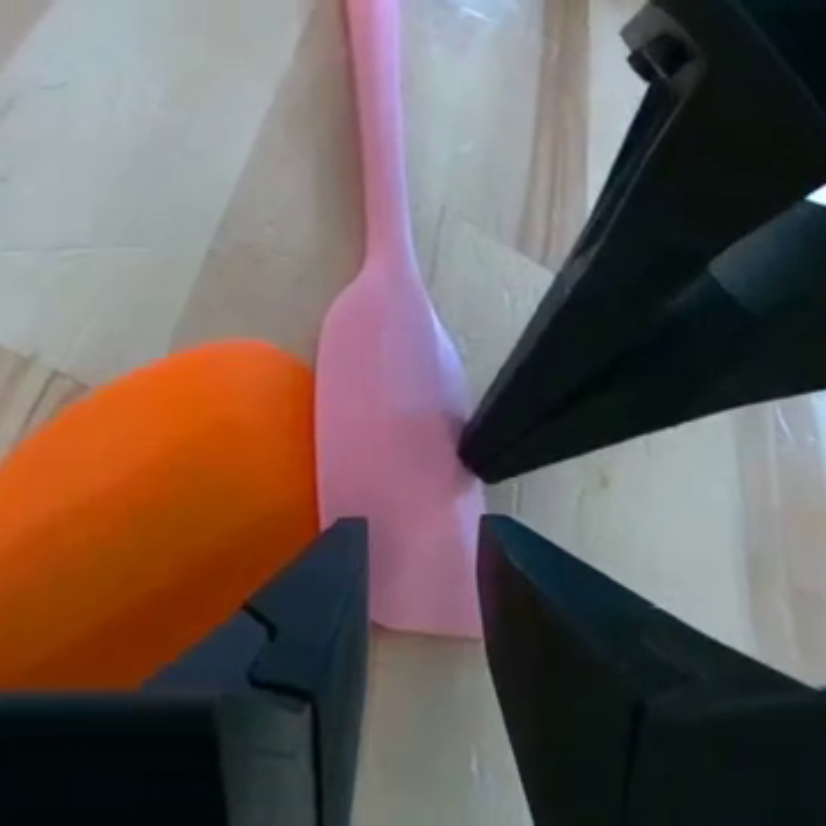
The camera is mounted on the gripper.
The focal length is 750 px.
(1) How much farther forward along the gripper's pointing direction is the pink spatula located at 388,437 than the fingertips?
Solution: 20 millimeters
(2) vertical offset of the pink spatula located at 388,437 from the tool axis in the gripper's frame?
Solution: up by 10 millimeters
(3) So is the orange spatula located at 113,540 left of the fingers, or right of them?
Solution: left
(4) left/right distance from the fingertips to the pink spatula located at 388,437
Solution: left by 5 millimeters
